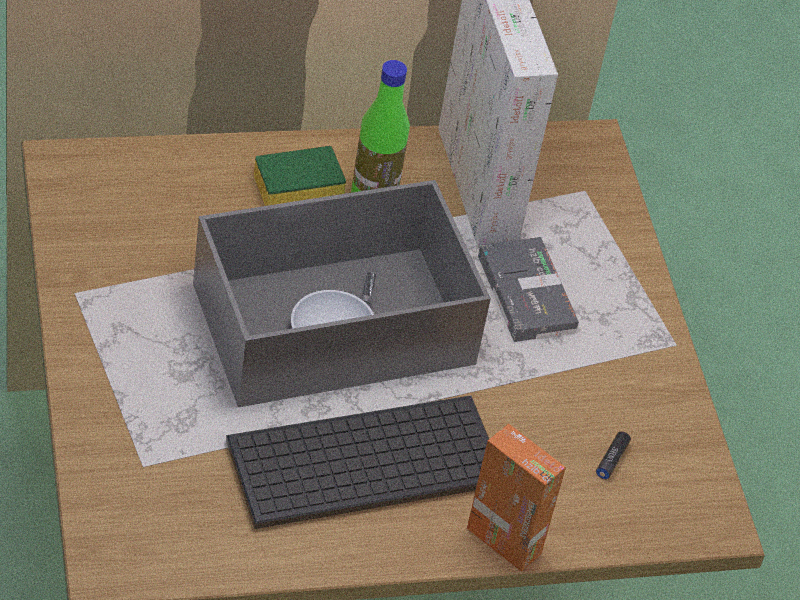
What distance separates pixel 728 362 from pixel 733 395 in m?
0.069

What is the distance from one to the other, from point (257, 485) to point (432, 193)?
45.1 cm

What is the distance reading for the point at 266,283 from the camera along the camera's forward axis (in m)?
2.901

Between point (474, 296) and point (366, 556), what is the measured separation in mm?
355

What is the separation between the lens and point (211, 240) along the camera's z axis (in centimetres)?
277.7

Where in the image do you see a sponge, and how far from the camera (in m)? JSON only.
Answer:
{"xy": [298, 175], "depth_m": 2.989}

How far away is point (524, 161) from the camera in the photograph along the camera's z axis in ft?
9.463

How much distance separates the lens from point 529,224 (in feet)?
9.939

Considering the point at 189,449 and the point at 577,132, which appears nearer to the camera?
the point at 189,449

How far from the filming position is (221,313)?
277.0 centimetres

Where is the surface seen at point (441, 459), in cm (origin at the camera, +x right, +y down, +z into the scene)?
(4.8, 18.5, 273.1)

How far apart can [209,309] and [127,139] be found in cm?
33.3

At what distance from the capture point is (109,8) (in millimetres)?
3044

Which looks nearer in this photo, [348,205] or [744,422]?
[348,205]

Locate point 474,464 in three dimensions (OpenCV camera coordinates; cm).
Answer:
(8.6, 19.1, 273.6)

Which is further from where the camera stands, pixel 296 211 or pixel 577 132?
pixel 577 132

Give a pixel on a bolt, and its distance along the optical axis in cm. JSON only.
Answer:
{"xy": [368, 289], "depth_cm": 289.6}

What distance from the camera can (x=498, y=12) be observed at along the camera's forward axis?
2.844m

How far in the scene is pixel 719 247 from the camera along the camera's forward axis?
397.2 centimetres
